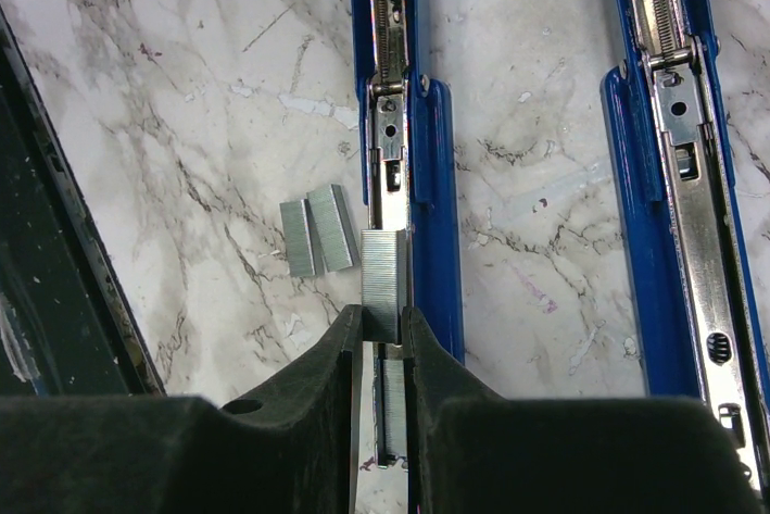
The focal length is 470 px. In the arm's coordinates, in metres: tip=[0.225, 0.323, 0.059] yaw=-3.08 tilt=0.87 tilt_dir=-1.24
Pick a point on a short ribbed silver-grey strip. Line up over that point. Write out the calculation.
Short ribbed silver-grey strip: at (325, 199)
Where the gripper would land: (425, 296)
Offset right in the image: about -0.041 m
Offset up in the image: about 0.041 m
Image right, in the arm's axes = (cos(yaw), sin(yaw)) = (cos(-3.08), sin(-3.08)) = (-0.998, -0.062)
Image up, in the arm's axes = (-sin(yaw), cos(yaw)) = (0.062, -0.998)
Move = offset right * image right + offset up * image up = -0.041 * (-0.998, -0.062) + 0.041 * (0.062, -0.998) = (0.043, -0.038) m
Goal = tip + move = (0.225, 0.323) + (0.043, -0.038) = (0.268, 0.285) m
Length of the move = sqrt(0.043^2 + (-0.038)^2) = 0.057 m
Already lined up (within 0.02 m)? 0.057 >= 0.02, so no
